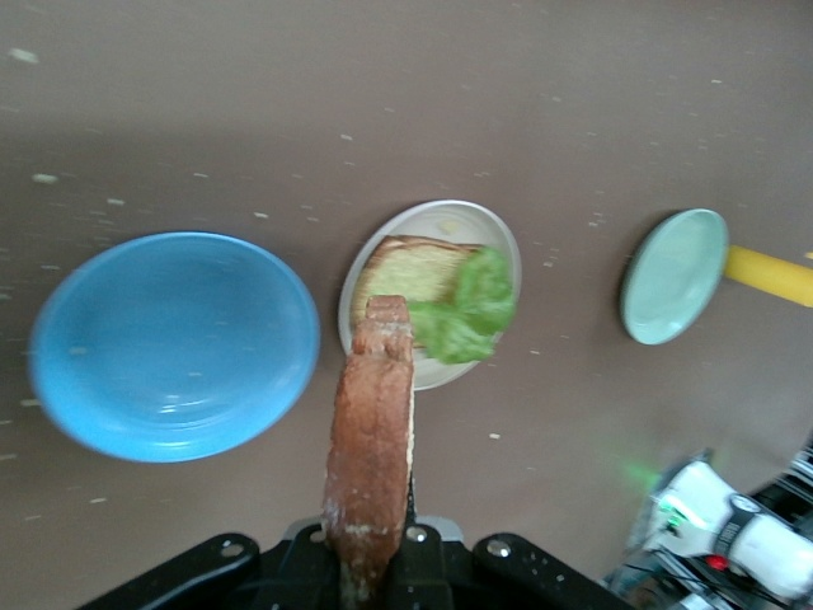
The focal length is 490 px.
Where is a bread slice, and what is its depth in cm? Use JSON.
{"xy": [371, 437], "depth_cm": 10.9}
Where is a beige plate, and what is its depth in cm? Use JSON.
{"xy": [452, 221], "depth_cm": 47.4}
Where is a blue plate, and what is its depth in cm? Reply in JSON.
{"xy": [175, 343], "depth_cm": 38.9}
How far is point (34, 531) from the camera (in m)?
0.397
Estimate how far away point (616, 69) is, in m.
0.505
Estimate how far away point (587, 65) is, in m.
0.485
